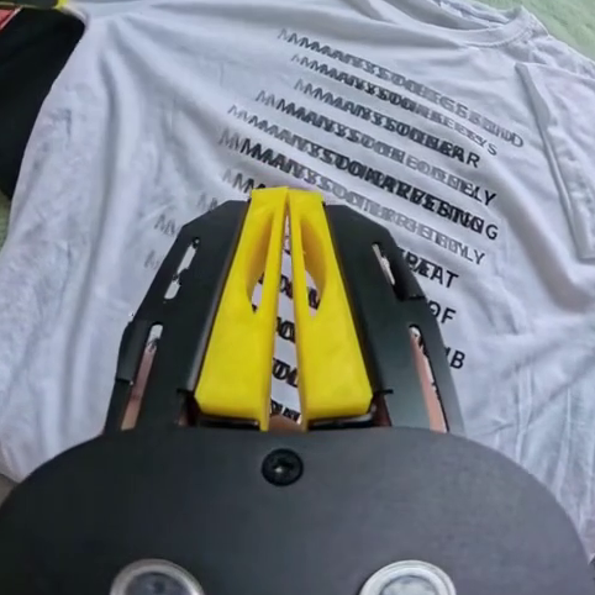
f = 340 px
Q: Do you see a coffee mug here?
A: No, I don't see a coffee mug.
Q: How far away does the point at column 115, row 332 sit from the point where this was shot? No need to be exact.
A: about 216 mm
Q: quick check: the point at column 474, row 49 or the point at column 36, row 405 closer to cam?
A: the point at column 36, row 405
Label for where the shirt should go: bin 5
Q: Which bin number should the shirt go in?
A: The shirt should go in bin 5.
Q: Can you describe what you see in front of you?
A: A white T-shirt with rows of overlapping black lettering is spread out in front of me, with some wrinkles in the fabric. My black gripper with yellow fingertips is above it, and something black is at the left edge of the view.
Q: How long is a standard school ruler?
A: A standard school ruler is about 30 centimeters long.
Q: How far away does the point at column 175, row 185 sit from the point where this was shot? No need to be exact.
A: about 219 mm
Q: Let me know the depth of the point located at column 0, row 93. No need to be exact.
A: about 217 mm
